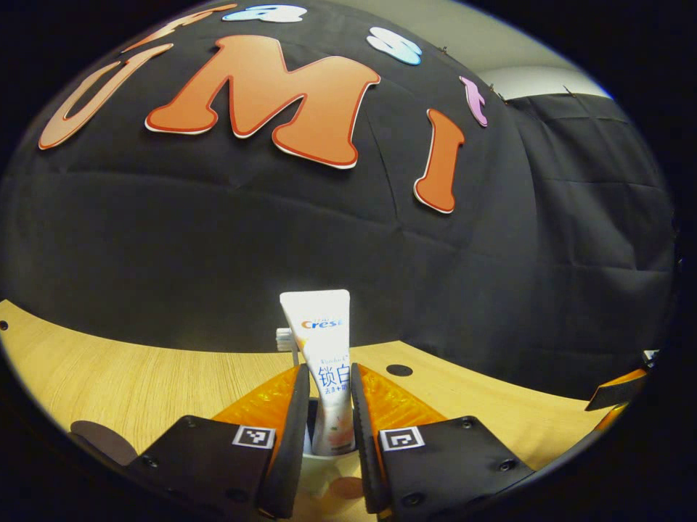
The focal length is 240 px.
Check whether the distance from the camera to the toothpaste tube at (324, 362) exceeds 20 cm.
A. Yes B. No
B
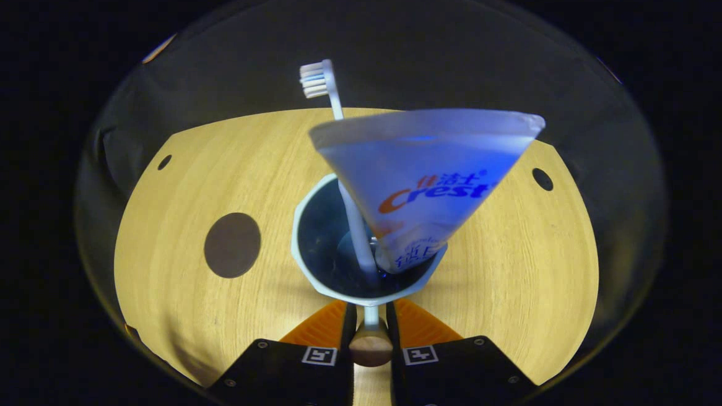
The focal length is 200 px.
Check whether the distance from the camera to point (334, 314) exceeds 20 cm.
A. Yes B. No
B
